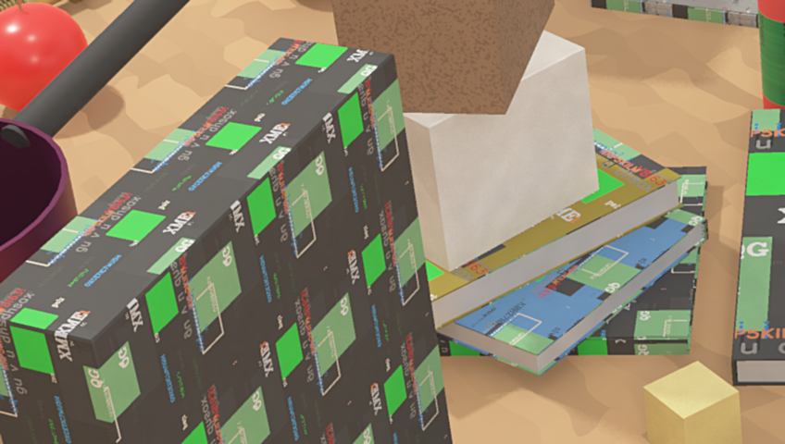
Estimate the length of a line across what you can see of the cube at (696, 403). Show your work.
Physical size ≈ 4.3 cm
Edges: (645, 407), (738, 401)
Size in the image = √((738 - 645)² + (407 - 401)²) = 93 px
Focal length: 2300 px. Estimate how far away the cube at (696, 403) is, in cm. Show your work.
Depth = focal length × physical size / size in the image = 2300 × 4.3 / 93 = 106.3 cm
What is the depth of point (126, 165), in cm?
135.4
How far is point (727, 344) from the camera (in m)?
1.124
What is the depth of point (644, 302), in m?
1.146
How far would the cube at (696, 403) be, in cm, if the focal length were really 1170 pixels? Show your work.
Depth = focal length × physical size / size in the image = 1170 × 4.3 / 93 = 54.1 cm
